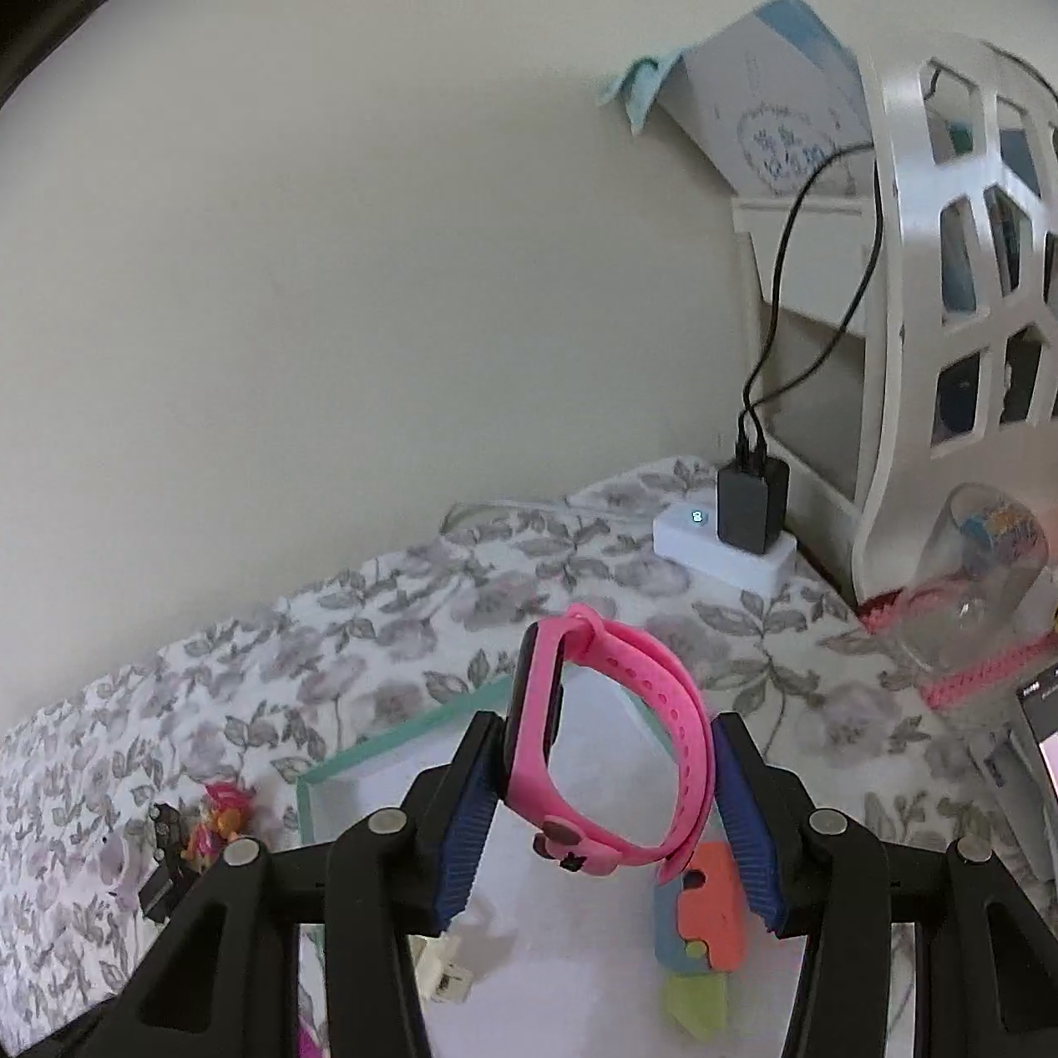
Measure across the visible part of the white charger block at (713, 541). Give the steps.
True size ≈ 11.9 cm
Edges: (654, 520), (793, 571)
Size in pixels = √((793 - 654)² + (571 - 520)²) = 148 px
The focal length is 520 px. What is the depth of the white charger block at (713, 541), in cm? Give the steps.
Distance from the camera = focal length · true size / size in pixels = 520 · 11.9 / 148 = 41.8 cm
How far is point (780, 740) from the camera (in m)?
0.287
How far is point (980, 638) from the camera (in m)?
0.294
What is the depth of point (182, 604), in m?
0.474
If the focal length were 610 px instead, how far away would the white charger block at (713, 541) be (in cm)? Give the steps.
Distance from the camera = focal length · true size / size in pixels = 610 · 11.9 / 148 = 49.0 cm
